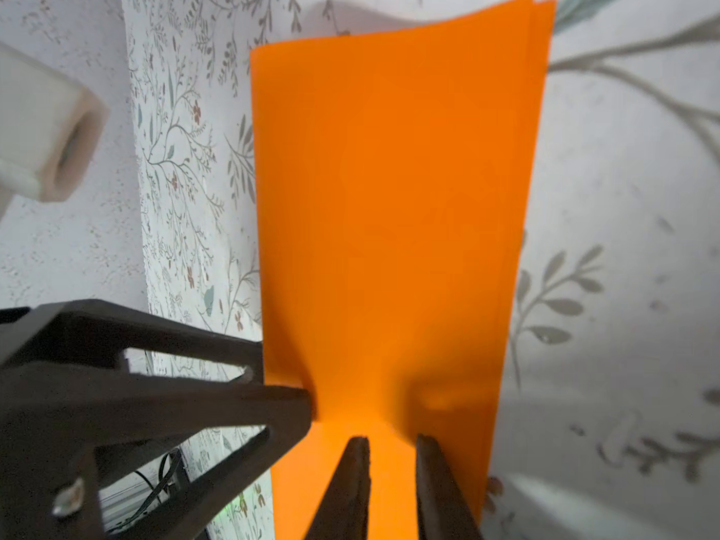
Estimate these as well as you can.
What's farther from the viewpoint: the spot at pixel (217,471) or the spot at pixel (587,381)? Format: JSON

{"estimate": "spot at pixel (217,471)"}

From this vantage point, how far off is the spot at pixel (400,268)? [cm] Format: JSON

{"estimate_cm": 9.1}

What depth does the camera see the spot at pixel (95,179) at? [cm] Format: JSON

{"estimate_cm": 49.3}

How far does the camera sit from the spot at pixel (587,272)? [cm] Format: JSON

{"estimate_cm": 5.8}

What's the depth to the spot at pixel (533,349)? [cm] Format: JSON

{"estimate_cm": 6.8}

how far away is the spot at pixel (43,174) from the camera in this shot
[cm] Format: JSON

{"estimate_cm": 10.1}

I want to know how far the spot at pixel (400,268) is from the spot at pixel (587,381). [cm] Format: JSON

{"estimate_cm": 4.8}

